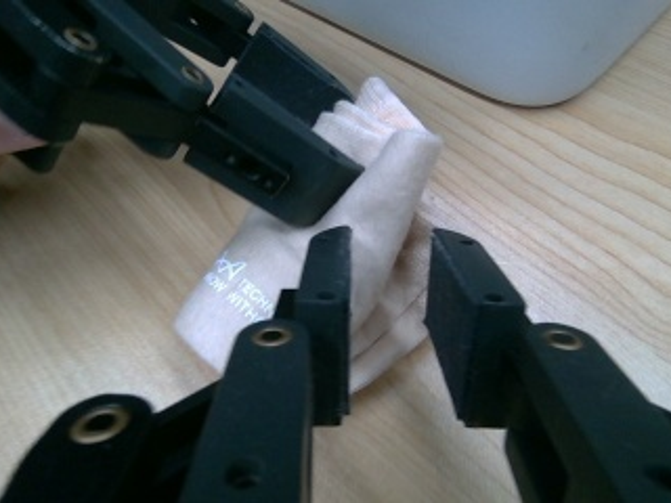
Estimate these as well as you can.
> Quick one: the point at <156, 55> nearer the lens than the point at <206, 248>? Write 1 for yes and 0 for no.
1
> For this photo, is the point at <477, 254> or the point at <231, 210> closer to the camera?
the point at <477, 254>
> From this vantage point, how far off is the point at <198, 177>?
0.172 m
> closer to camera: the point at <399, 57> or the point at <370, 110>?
the point at <370, 110>
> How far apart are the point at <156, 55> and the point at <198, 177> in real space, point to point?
0.083 m
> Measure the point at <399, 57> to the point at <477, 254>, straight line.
0.140 m
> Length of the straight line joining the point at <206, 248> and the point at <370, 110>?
0.071 m
